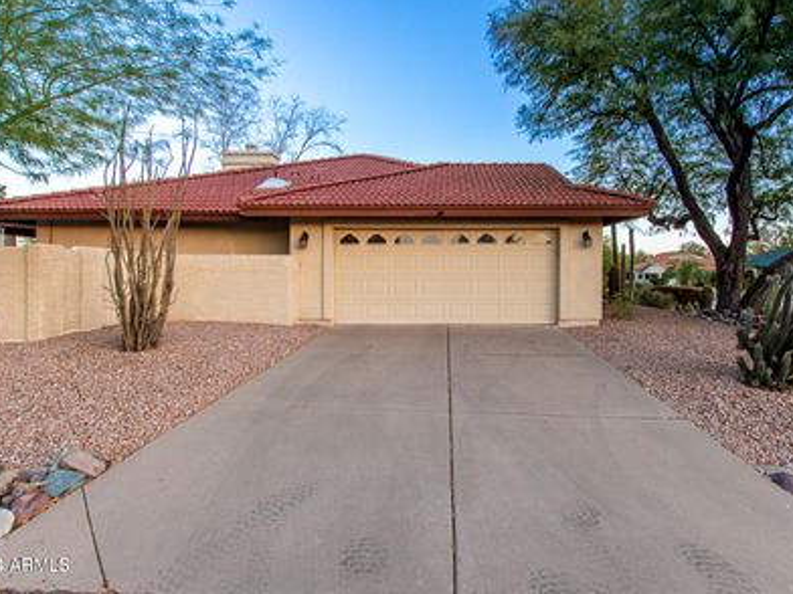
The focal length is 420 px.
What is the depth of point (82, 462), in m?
3.40
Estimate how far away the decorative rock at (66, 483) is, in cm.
314.3
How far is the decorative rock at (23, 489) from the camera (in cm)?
309.6
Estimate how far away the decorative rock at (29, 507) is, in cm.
289.5
